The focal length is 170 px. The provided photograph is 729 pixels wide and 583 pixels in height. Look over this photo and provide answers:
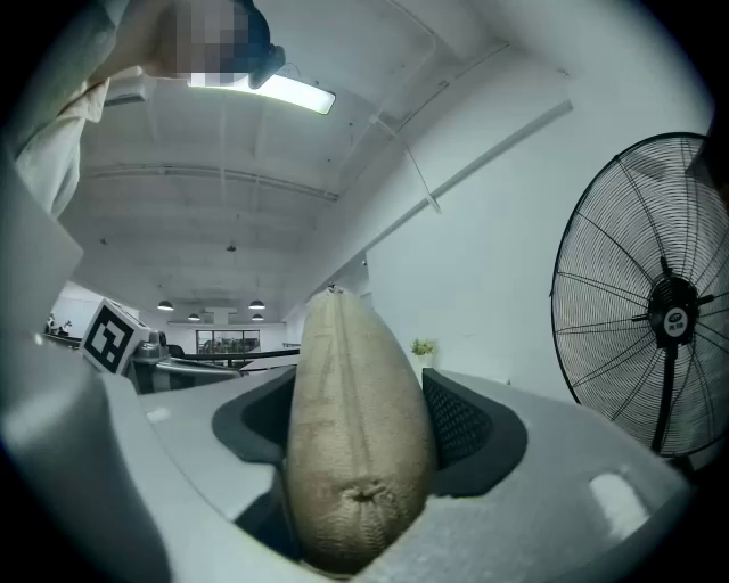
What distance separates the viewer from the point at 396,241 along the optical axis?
1.582 m

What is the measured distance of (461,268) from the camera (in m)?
1.051

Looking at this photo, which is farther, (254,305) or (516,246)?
(254,305)

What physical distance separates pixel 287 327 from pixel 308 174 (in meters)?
6.000

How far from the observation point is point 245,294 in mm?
5777

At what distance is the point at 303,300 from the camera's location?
409.4 cm

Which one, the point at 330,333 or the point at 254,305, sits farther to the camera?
the point at 254,305

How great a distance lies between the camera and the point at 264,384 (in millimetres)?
63

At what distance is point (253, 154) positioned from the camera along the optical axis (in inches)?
62.25

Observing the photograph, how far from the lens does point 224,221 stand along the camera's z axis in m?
2.661

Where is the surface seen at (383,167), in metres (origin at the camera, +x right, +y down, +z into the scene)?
(0.202, -1.339, 1.669)

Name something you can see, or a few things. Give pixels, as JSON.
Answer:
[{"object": "pouch", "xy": [354, 445]}]

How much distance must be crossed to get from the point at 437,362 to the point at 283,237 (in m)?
3.911

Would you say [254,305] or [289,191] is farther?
[254,305]

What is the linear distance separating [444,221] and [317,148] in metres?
1.813

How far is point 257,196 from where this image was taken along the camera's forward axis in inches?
93.78

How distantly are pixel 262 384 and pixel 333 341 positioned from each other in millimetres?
39

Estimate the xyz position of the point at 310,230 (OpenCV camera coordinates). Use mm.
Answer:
(-1203, -1286, 3590)
